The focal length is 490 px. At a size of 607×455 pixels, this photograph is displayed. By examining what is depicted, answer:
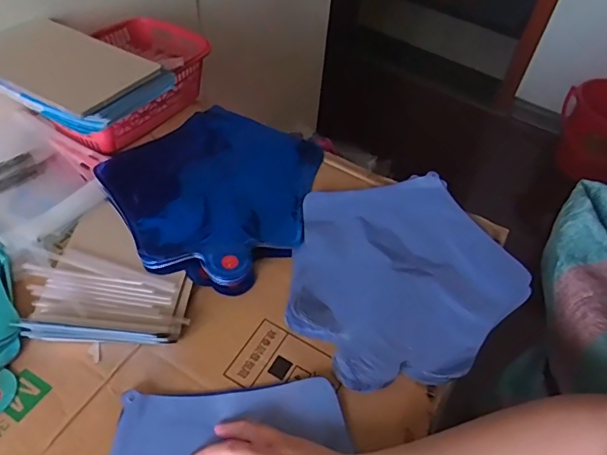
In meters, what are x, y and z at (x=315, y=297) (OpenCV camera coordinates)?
(0.011, 0.067, 0.468)

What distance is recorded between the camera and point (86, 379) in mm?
411

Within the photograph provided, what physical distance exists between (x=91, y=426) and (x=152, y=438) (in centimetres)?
5.1

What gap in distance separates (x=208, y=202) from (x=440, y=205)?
10.52 inches

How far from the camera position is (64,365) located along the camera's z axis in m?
0.419

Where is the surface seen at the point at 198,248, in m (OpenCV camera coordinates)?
(-0.104, 0.020, 0.488)

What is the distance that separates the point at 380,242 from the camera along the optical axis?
1.736 feet

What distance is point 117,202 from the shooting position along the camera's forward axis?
531mm

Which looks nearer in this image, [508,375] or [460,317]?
[460,317]

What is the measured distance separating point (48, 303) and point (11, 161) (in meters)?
0.212

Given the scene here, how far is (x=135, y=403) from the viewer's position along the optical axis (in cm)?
39.2

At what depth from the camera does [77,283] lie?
1.525 ft

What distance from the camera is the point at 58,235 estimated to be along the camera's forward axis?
1.663ft

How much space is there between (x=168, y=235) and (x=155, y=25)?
0.348 meters

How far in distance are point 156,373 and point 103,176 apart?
24.6cm

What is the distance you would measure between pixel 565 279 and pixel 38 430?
522 mm

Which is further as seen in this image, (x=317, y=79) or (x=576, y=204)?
(x=317, y=79)

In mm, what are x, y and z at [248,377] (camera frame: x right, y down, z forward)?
(-47, 130, 427)

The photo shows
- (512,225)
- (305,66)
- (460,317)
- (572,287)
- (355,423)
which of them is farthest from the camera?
(512,225)

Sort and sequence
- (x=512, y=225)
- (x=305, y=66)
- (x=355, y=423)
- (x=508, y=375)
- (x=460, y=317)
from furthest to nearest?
1. (x=512, y=225)
2. (x=305, y=66)
3. (x=508, y=375)
4. (x=460, y=317)
5. (x=355, y=423)

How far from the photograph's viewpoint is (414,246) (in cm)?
53.0

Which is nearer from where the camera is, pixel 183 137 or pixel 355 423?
pixel 355 423

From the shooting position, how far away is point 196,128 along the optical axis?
64.5 centimetres
